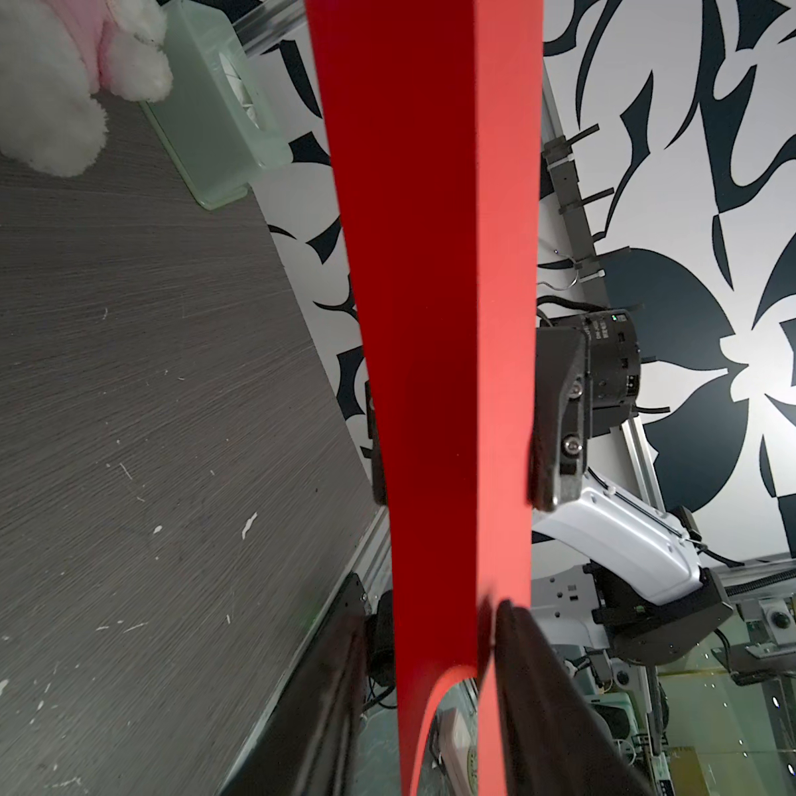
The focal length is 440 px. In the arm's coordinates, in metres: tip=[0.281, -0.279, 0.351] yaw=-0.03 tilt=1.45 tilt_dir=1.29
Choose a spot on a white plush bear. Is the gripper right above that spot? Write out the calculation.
White plush bear: pixel (35, 54)
Where the gripper would land: left of the picture
Error right in the picture ≈ -0.162 m, ignoring height (the point only appears right of the landing spot because of the viewpoint)
Error up in the picture ≈ 0.329 m
Picture right, in the arm's axes = (cos(yaw), sin(yaw)) = (cos(-0.03), sin(-0.03)) = (1.000, -0.030)
Picture up, in the arm's axes = (-sin(yaw), cos(yaw)) = (0.030, 1.000)
Move = error right * picture right + error up * picture up = -0.162 * (1.000, -0.030) + 0.329 * (0.030, 1.000) = (-0.152, 0.334) m
Target = tip + move = (0.281, -0.279) + (-0.152, 0.334) = (0.129, 0.055) m
Length of the move = sqrt((-0.152)^2 + 0.334^2) = 0.367 m
Lined up (within 0.02 m)? 0.367 >= 0.02, so no
